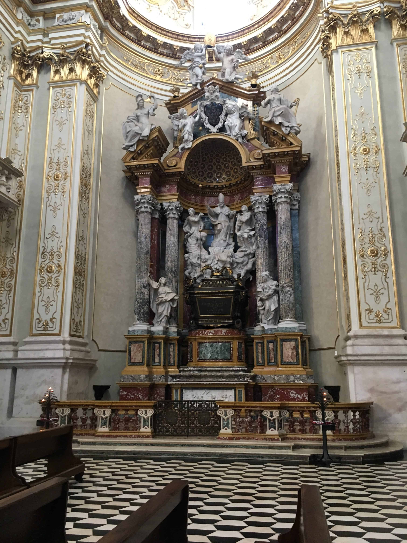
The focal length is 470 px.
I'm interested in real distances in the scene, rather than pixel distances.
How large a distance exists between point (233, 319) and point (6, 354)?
530 centimetres

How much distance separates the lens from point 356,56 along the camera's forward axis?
35.5ft

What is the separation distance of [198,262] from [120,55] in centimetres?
687

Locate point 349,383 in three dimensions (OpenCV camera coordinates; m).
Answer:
(2.81, 2.15, 9.06)

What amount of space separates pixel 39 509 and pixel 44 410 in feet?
21.7

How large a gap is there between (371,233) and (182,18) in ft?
37.1

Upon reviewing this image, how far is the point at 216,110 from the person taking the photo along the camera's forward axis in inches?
520

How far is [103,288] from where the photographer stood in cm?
1218

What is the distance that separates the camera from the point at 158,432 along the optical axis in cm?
832

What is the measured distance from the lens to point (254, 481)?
580 cm

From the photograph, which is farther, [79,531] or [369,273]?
[369,273]

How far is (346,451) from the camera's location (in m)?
7.20

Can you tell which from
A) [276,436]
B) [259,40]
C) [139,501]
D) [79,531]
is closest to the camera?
[79,531]

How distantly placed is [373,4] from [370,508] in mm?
10784

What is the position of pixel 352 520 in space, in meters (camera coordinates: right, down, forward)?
(1.34, 2.23, 4.22)

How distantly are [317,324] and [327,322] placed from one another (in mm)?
374

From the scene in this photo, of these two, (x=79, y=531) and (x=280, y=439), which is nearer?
(x=79, y=531)

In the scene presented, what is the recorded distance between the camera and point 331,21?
436 inches

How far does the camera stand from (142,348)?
1120cm

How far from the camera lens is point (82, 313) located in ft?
36.7

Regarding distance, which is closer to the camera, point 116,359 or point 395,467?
point 395,467

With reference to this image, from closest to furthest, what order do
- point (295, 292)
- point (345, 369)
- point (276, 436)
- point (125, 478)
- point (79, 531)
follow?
1. point (79, 531)
2. point (125, 478)
3. point (276, 436)
4. point (345, 369)
5. point (295, 292)

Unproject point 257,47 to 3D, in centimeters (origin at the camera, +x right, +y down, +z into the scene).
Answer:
(169, -696, 1469)
